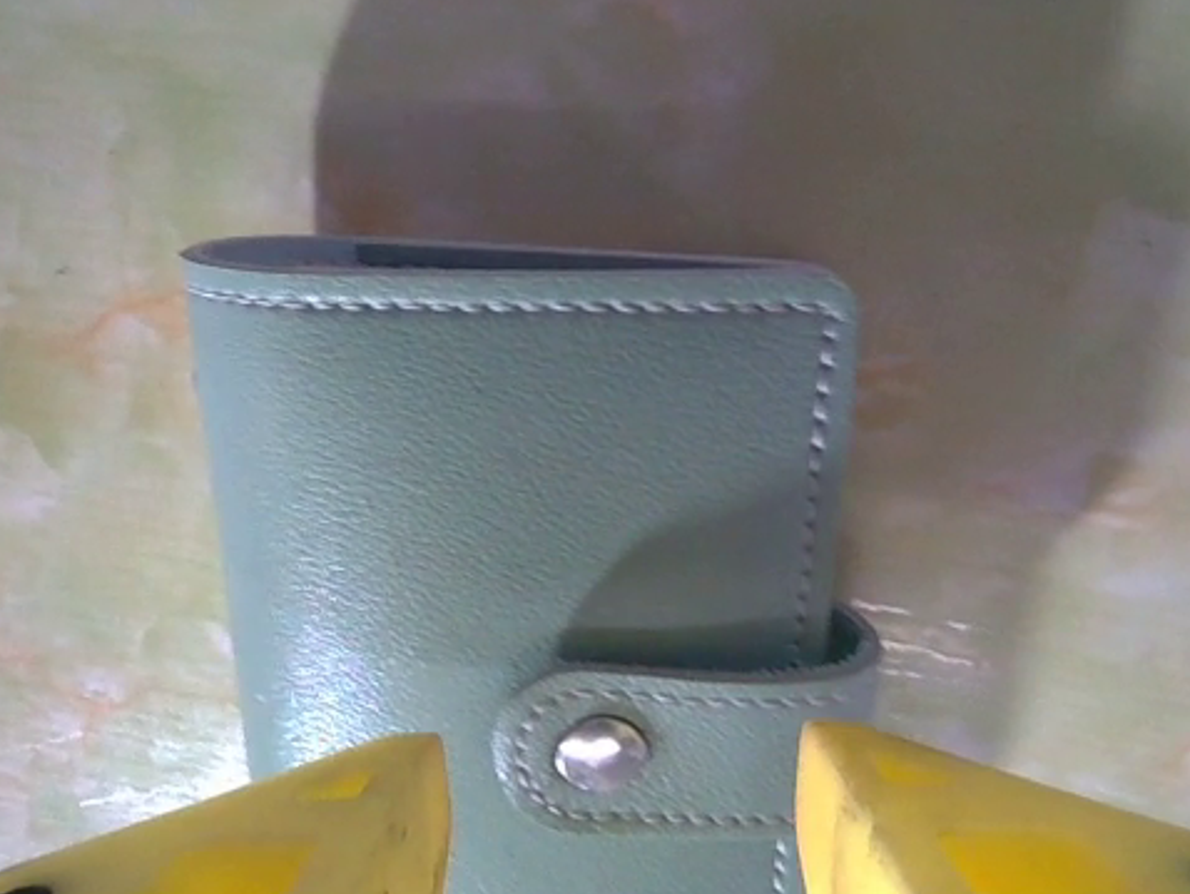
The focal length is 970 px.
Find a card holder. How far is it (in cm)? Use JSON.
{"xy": [524, 494], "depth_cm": 10.2}
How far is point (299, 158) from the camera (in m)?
0.118
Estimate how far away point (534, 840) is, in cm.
11.2
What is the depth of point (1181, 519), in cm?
11.5
